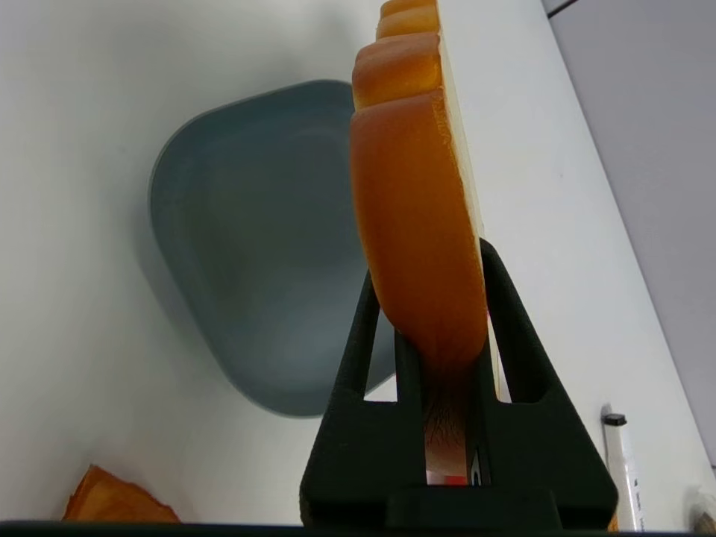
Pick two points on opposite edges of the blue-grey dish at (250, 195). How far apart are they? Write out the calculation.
True span ≈ 12.7 cm
Edge pixels: (246, 100), (272, 410)
Apparent span = √((272 - 246)² + (410 - 100)²) = 311 px
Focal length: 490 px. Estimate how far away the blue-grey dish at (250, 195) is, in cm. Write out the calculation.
Distance = focal length × true span / apparent span = 490 × 12.7 / 311 = 20.0 cm
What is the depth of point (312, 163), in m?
0.230
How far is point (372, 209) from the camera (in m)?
0.080
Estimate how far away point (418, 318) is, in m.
0.084
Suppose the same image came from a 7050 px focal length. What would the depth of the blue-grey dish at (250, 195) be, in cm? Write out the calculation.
Distance = focal length × true span / apparent span = 7050 × 12.7 / 311 = 287.9 cm
